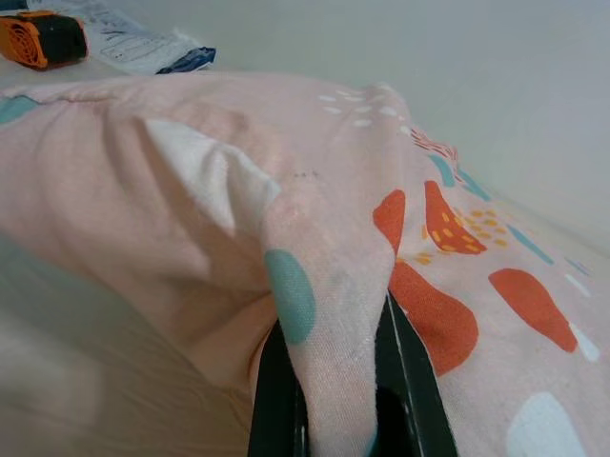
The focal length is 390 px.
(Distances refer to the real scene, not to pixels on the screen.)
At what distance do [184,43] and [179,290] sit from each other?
2.570 feet

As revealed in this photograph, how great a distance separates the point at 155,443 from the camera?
24.2 cm

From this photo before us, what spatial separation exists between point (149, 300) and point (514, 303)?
111 mm

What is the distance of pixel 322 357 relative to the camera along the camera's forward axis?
0.063 metres

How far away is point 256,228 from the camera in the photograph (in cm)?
8.6

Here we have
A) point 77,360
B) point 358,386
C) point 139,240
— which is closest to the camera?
point 358,386

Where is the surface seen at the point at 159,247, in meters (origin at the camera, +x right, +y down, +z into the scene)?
(-0.042, 0.005, 0.109)

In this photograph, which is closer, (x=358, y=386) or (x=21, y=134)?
(x=358, y=386)

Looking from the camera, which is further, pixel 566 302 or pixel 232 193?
pixel 566 302

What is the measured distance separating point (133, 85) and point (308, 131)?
7.8 centimetres

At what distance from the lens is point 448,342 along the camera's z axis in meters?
0.094

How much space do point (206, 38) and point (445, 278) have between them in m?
0.789

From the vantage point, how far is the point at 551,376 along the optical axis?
97 millimetres

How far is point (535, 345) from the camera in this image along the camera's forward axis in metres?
0.104

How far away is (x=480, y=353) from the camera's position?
0.095 m

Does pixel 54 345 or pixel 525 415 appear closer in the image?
pixel 525 415

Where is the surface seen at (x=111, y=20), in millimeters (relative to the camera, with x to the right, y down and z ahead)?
(-386, -406, 761)

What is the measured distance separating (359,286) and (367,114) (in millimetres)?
118

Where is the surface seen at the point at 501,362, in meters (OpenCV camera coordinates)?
(0.047, 0.033, 0.095)

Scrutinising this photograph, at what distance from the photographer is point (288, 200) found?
8.5 cm

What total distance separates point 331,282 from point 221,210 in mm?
40

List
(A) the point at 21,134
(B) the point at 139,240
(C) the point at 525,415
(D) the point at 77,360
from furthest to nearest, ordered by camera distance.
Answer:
(D) the point at 77,360 > (A) the point at 21,134 > (B) the point at 139,240 > (C) the point at 525,415

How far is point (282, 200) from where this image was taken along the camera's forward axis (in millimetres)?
85
